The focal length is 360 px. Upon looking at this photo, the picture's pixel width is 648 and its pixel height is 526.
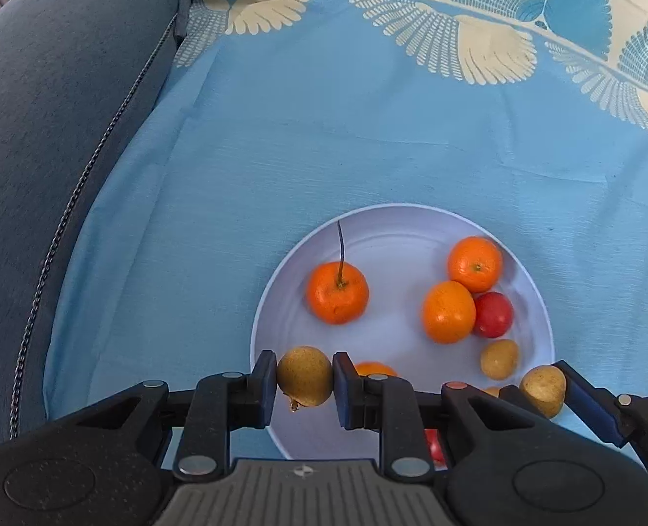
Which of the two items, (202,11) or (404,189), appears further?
(202,11)

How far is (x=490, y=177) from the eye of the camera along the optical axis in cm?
27.7

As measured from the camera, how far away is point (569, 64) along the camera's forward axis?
0.347 metres

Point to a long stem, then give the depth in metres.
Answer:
[343,252], 0.231 metres

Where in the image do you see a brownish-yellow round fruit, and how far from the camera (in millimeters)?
[304, 376], 125 millimeters

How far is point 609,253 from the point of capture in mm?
251

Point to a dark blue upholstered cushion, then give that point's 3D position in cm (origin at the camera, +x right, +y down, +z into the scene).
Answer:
[24,141], at (-19.3, -8.2, 16.6)

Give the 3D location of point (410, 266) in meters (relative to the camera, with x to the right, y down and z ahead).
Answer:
(0.057, 0.002, 0.235)

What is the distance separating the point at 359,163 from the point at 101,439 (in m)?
0.256

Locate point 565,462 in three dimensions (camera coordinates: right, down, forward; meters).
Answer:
(0.048, 0.038, 0.051)

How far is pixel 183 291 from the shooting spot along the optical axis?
0.231 meters

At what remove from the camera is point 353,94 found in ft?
0.986

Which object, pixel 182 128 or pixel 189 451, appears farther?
pixel 182 128

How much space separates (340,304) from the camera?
0.672 feet

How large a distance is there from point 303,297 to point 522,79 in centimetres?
35.2

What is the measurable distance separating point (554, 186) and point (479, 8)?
10.87 inches

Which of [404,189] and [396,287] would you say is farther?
[404,189]

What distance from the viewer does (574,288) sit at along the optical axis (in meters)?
0.238

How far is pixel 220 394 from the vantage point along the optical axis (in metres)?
0.087

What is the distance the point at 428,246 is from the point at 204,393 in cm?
18.9
